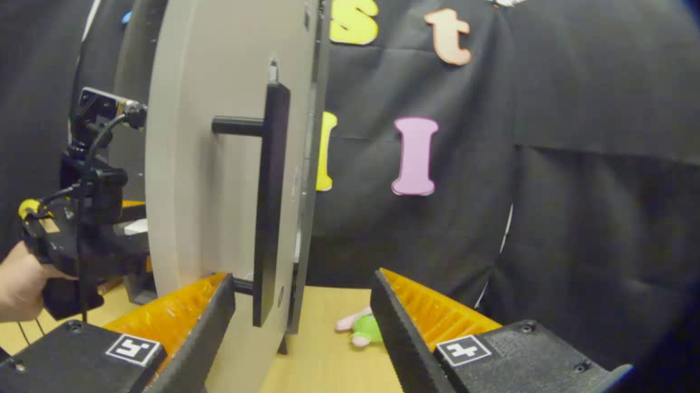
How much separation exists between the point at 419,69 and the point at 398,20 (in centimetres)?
23.1

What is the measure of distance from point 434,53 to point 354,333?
1014mm

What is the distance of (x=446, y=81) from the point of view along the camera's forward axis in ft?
2.992

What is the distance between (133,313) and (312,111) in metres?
0.407

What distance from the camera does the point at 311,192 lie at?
1.508 feet

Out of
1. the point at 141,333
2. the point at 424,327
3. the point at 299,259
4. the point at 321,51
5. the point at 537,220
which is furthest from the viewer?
the point at 537,220

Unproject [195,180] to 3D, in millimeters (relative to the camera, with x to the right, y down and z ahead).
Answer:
(-78, -8, 132)

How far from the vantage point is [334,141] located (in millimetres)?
911

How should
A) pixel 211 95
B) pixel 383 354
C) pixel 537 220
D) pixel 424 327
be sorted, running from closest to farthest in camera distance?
pixel 424 327 → pixel 211 95 → pixel 383 354 → pixel 537 220

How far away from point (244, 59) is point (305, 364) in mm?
634

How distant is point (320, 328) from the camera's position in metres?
0.671

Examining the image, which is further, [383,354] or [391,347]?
[383,354]

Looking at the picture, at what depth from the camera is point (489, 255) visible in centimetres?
102.5

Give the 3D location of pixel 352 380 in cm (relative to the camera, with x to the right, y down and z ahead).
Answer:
(2.7, 43.4, 48.5)

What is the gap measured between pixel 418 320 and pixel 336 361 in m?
0.575

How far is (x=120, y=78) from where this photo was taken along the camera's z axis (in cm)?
31.5

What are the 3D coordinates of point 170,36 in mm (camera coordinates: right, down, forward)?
(-82, -84, 96)

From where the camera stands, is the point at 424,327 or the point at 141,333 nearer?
the point at 141,333

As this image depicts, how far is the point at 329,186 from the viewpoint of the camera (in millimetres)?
933

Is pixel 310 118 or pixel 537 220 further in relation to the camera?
pixel 537 220

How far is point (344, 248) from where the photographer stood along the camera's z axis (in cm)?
97.2

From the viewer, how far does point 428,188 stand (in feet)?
3.154

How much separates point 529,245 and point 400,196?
0.537m
